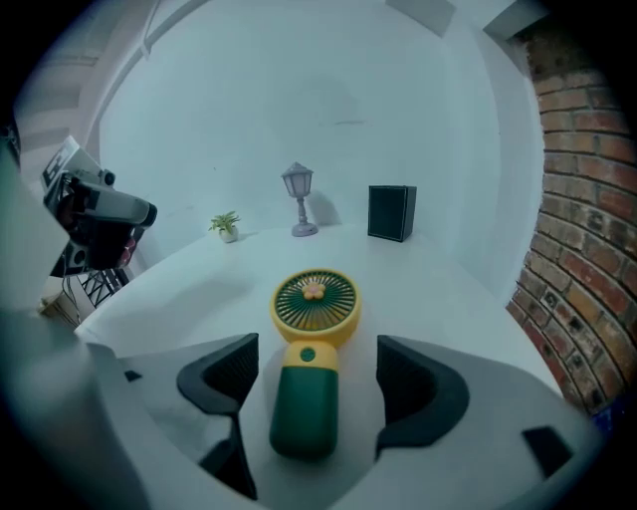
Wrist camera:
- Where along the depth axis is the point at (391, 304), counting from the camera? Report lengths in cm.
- The depth is 17 cm.
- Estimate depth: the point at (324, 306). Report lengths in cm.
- The depth is 11 cm.
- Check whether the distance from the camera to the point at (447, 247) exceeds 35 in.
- no
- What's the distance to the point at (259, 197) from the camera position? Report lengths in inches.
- Roughly 18 in.
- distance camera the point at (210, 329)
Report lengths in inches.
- Depth: 6 in.
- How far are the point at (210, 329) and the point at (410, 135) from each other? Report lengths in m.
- Estimated: 0.60 m.
